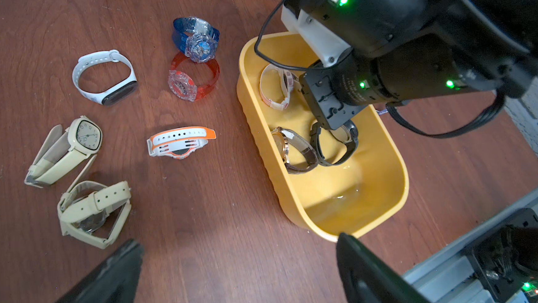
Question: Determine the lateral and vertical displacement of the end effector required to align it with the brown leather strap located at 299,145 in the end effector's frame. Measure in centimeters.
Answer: right by 7.8 cm; down by 6.6 cm

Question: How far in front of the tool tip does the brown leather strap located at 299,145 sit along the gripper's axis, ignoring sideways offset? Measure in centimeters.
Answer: 18.0 cm

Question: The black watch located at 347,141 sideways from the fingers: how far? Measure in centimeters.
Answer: right by 15.0 cm

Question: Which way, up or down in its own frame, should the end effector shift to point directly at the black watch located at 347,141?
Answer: down

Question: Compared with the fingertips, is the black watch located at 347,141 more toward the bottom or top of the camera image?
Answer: top

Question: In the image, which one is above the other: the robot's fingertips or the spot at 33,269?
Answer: the robot's fingertips

